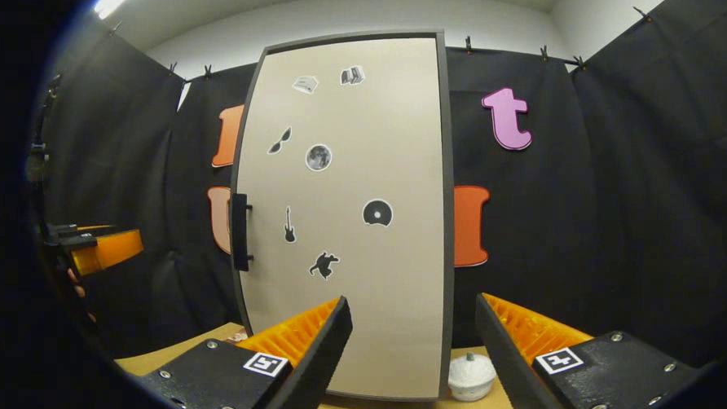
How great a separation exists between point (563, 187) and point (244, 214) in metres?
0.97

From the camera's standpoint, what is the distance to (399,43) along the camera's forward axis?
0.39 m

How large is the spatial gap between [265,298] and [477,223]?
2.138ft

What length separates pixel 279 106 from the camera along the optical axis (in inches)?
16.84

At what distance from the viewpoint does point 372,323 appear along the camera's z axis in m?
0.38

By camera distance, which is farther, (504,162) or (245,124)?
(504,162)

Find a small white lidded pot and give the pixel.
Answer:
(471, 376)

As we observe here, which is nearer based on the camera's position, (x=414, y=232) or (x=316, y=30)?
(x=414, y=232)

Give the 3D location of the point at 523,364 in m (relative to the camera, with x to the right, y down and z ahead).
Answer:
(0.054, 0.071, 0.066)

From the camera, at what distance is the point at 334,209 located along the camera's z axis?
1.300 feet

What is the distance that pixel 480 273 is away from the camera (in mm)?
752

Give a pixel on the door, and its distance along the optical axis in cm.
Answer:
[352,223], 39.0 cm

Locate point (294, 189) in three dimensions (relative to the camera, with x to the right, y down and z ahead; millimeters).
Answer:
(-112, -26, 411)

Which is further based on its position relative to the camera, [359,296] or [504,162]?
[504,162]

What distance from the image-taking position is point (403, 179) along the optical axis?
0.38m

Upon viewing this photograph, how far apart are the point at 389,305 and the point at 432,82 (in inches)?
16.30

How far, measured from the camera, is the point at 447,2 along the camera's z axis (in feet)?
4.17

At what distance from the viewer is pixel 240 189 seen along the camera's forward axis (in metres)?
0.43

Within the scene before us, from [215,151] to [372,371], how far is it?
39.18 inches
